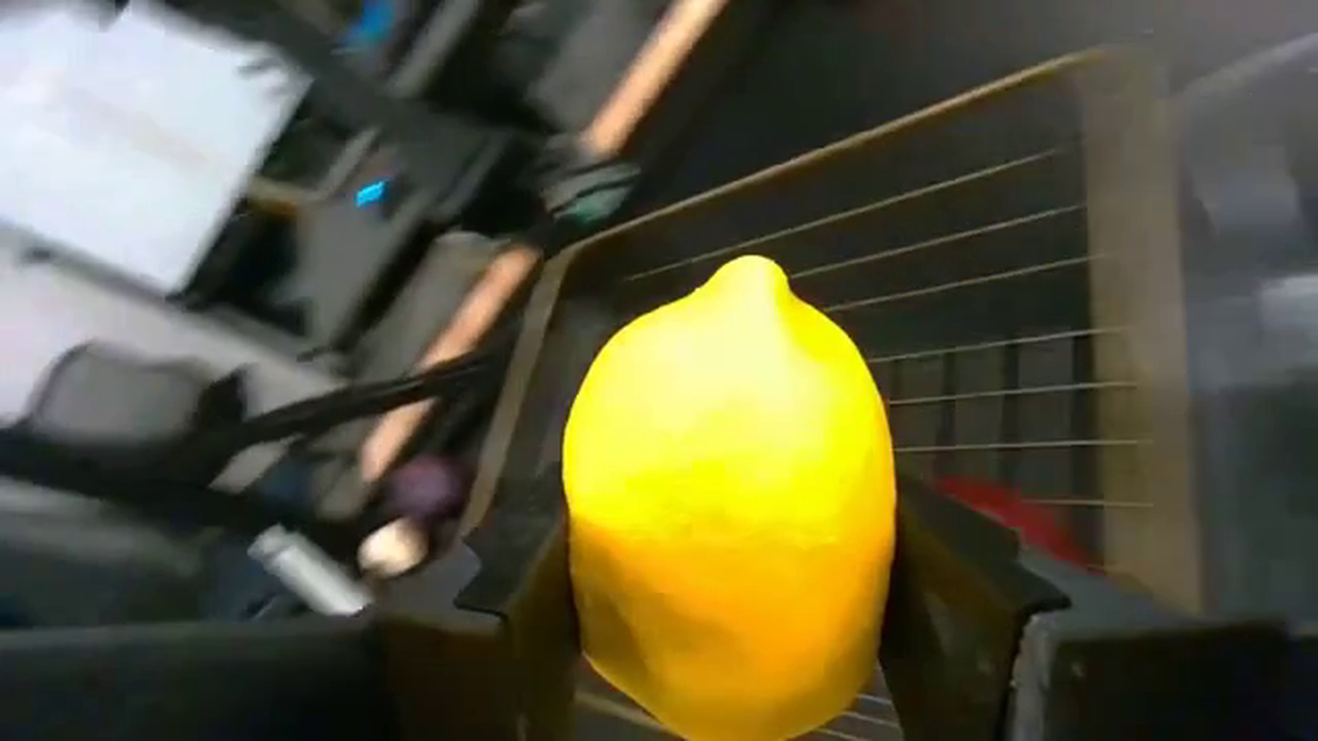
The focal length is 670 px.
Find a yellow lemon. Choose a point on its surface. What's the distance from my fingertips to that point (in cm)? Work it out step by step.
Where the fingertips would meet: pixel (736, 486), depth ≈ 10.9 cm
Yellow lemon: pixel (734, 495), depth ≈ 7.7 cm
Forward = object depth − fingertip depth = 7.7 − 10.9 = -3.2 cm
Right of the fingertips ≈ -0.3 cm
Down from the fingertips ≈ -0.4 cm
Total distance = √(forward² + right² + down²) = √((-3.2)² + (-0.3)² + (-0.4)²) = 3.2 cm
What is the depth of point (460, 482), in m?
0.576
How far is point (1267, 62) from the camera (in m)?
0.185
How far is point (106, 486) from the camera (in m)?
0.511
